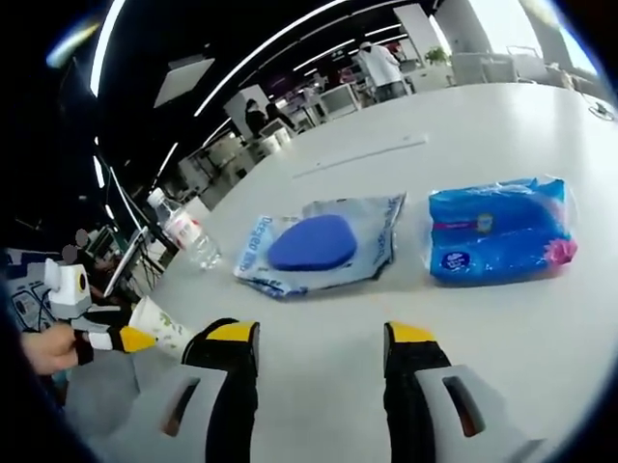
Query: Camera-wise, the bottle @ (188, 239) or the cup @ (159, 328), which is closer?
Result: The cup.
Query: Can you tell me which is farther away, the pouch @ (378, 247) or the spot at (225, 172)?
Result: The spot at (225, 172).
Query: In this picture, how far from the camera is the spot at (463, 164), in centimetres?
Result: 20.0 centimetres.
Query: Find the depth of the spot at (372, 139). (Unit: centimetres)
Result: 40.8 centimetres.
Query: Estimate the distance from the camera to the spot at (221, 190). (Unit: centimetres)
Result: 433.6 centimetres.
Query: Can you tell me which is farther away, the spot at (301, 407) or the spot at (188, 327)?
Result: The spot at (188, 327).
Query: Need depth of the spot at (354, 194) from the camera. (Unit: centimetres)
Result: 27.3 centimetres.
